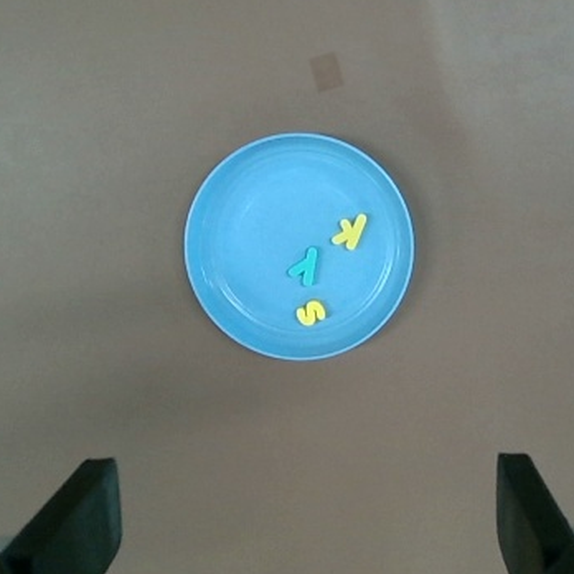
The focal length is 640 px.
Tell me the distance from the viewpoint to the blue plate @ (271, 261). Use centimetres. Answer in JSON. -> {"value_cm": 57.3}
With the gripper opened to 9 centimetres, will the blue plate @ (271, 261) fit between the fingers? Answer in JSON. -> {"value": false}
